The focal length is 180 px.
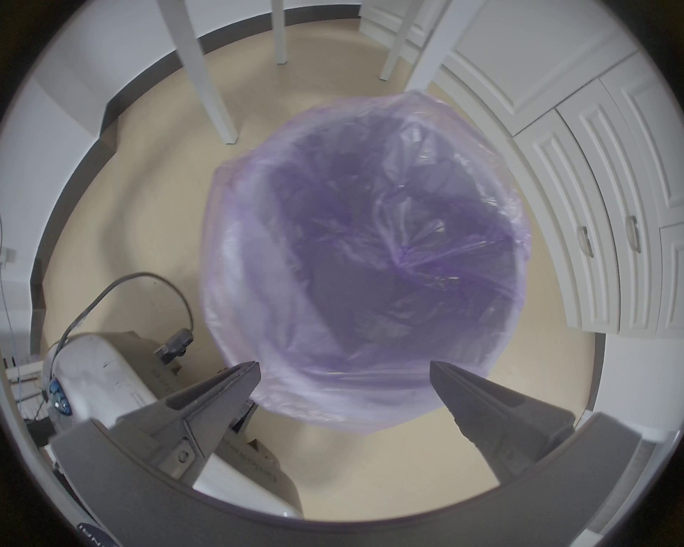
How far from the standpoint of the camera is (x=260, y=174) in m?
0.098

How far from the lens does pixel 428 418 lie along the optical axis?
347mm

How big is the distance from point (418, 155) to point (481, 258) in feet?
0.358

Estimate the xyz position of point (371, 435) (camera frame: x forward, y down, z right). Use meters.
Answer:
(0.327, 0.357, 0.066)

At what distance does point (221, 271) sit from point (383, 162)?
157 millimetres

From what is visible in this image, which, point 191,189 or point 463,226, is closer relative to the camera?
point 463,226

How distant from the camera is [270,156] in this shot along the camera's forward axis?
0.323ft

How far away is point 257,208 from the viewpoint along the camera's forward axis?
0.335ft

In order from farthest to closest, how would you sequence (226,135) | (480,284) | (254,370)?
(226,135) > (480,284) > (254,370)

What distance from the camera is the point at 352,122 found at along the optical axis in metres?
0.112

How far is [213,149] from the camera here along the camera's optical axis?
32.1 centimetres

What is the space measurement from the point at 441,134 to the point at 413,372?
0.618 ft

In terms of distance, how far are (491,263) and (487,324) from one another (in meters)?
0.054

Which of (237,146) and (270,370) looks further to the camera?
(237,146)

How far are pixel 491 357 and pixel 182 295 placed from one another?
0.469 metres

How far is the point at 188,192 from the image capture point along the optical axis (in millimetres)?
307

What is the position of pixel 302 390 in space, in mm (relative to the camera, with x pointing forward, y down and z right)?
(95, 67, -23)

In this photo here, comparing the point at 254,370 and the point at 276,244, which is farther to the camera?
the point at 276,244

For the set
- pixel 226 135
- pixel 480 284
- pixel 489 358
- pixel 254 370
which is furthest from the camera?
pixel 226 135

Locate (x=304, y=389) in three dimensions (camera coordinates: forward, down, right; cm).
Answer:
(9.5, 6.7, -2.1)

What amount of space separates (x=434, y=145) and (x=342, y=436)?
50.1cm

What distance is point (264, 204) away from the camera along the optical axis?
0.108 meters

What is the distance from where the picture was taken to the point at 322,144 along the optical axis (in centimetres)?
11.7
